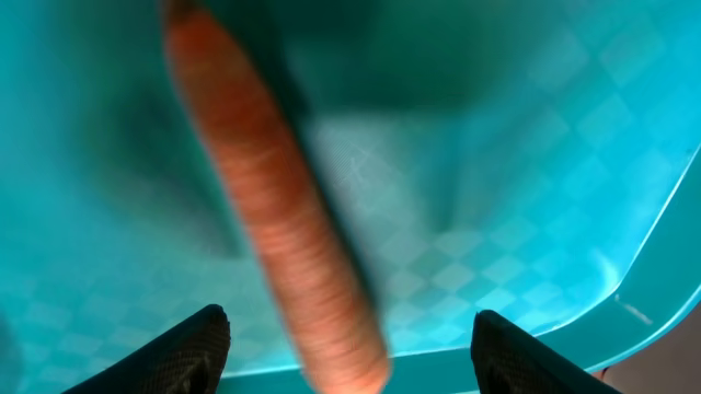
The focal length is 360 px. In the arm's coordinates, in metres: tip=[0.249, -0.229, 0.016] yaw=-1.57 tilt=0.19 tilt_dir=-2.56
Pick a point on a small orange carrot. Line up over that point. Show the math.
Small orange carrot: at (284, 229)
Spot straight below the gripper: (343, 281)
Gap right in the image ≈ -0.016 m
Gap up in the image ≈ 0.022 m
Image right, in the arm's axes = (cos(yaw), sin(yaw)) = (cos(-1.57), sin(-1.57)) = (0.001, -1.000)
Image up, in the arm's axes = (-sin(yaw), cos(yaw)) = (1.000, 0.001)
Move = gap right × image right + gap up × image up = -0.016 × (0.001, -1.000) + 0.022 × (1.000, 0.001) = (0.022, 0.016) m
New position = tip + move = (0.249, -0.229) + (0.022, 0.016) = (0.271, -0.213) m
Length of the move = √(0.022² + 0.016²) = 0.027 m
Already lined up (within 0.02 m)? 0.027 ≥ 0.02, so no
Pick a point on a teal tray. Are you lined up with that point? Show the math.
Teal tray: at (526, 164)
Spot straight below the gripper: (343, 281)
Gap right in the image ≈ 0.050 m
Gap up in the image ≈ 0.035 m
Image right, in the arm's axes = (cos(yaw), sin(yaw)) = (cos(-1.57), sin(-1.57)) = (0.001, -1.000)
Image up, in the arm's axes = (-sin(yaw), cos(yaw)) = (1.000, 0.001)
Move = gap right × image right + gap up × image up = 0.050 × (0.001, -1.000) + 0.035 × (1.000, 0.001) = (0.035, -0.050) m
New position = tip + move = (0.249, -0.229) + (0.035, -0.050) = (0.284, -0.279) m
Length of the move = √(0.035² + (-0.050)²) = 0.061 m
Lined up (within 0.02 m)? 0.061 ≥ 0.02, so no
